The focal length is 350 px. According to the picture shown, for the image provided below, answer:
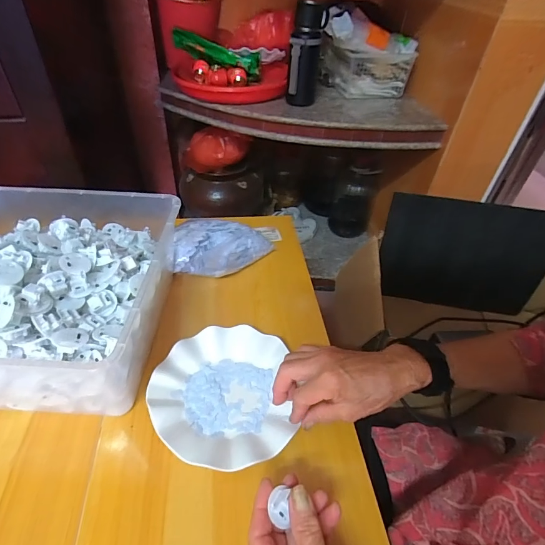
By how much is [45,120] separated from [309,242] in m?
0.958

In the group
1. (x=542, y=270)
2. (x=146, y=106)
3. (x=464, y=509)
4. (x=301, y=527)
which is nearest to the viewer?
(x=301, y=527)

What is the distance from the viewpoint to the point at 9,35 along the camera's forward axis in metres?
0.560

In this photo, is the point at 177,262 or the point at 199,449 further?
the point at 177,262

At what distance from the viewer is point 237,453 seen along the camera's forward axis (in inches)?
14.75

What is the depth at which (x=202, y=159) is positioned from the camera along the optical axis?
1.163 m

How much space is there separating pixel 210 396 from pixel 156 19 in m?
1.160

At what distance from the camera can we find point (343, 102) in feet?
3.422

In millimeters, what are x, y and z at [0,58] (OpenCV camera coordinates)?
(-448, -352, 579)

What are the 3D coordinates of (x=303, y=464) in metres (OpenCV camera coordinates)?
(0.033, 0.212, 0.384)

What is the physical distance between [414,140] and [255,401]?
81.5cm

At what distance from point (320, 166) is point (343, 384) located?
45.12 inches

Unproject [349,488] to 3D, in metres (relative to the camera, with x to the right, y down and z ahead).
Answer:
(0.082, 0.229, 0.372)

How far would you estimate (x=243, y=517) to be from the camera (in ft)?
1.160

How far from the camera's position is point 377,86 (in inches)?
41.27

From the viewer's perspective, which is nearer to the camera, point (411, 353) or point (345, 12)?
point (411, 353)

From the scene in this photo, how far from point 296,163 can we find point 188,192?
42.6 cm

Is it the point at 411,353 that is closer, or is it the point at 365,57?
the point at 411,353

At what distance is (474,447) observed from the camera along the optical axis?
0.462 metres

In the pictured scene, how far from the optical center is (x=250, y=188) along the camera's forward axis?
1.307m

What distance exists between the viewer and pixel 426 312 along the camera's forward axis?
86.2 centimetres

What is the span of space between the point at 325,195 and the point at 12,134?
3.580 ft

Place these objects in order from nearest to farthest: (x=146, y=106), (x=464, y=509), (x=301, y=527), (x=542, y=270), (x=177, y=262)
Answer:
(x=301, y=527)
(x=464, y=509)
(x=177, y=262)
(x=542, y=270)
(x=146, y=106)
